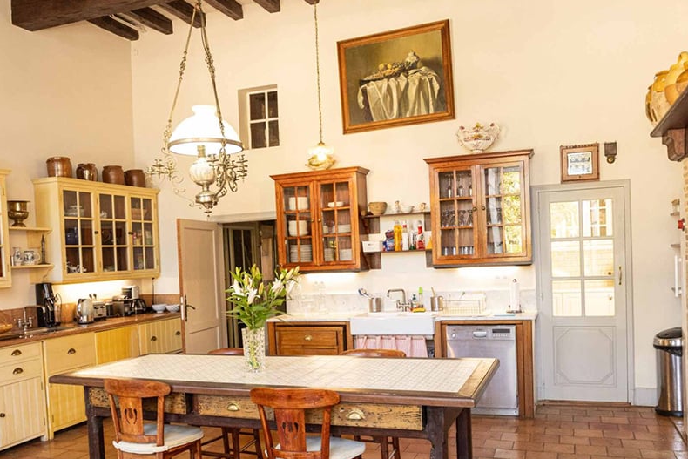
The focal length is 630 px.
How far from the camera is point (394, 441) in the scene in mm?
3837

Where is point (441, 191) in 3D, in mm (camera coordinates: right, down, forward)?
(959, -357, 6351)

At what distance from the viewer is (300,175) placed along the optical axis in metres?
6.74

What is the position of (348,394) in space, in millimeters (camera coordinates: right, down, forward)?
(21, 810, 3002)

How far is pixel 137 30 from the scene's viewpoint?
7929mm

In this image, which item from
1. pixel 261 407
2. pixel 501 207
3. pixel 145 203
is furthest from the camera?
pixel 145 203

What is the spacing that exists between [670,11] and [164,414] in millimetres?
5578

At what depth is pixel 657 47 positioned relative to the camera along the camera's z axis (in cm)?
607

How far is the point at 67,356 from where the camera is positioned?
18.4 ft

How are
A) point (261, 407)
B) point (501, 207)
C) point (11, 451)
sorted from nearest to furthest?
point (261, 407), point (11, 451), point (501, 207)

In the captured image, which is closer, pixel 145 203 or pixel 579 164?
pixel 579 164

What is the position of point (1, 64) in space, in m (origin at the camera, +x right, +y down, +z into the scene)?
(-3.33, -1.57, 6.14)

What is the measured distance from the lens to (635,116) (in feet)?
20.1

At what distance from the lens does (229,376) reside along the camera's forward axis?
11.6ft

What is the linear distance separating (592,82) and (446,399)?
4449 millimetres

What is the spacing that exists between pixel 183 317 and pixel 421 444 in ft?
10.3

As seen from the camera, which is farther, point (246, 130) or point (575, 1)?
point (246, 130)

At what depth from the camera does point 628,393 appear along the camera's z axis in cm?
600

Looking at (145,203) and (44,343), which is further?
(145,203)

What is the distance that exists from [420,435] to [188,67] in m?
6.09

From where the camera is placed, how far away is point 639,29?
240 inches

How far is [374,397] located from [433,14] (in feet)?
16.0

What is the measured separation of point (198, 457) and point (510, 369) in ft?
10.3
